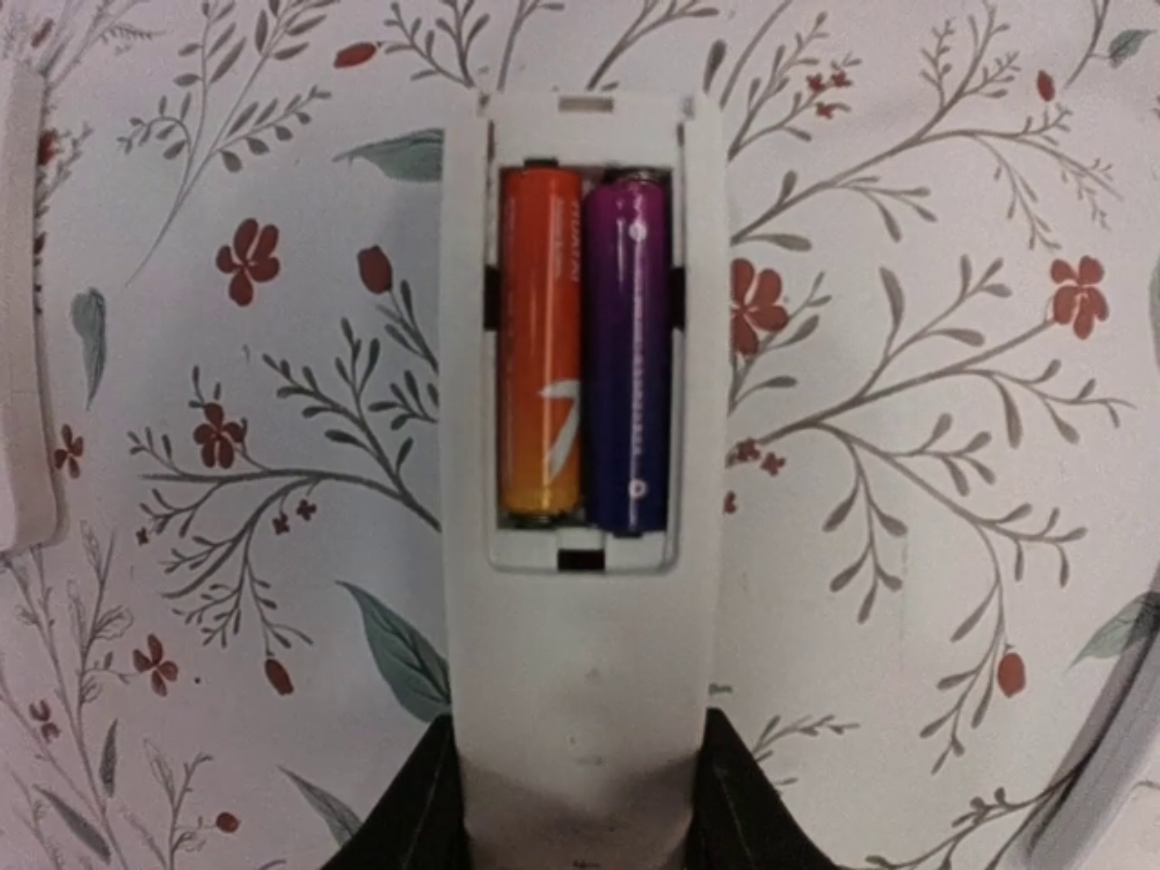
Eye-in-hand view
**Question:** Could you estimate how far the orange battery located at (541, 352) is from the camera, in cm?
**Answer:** around 7.3 centimeters

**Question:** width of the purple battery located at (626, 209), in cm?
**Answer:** around 1.0 centimeters

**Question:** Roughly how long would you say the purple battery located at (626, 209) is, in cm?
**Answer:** around 4.5 centimeters

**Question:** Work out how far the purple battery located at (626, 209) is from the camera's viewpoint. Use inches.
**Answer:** around 2.8 inches

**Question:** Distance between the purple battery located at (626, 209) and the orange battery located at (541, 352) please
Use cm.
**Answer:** around 2.0 centimeters

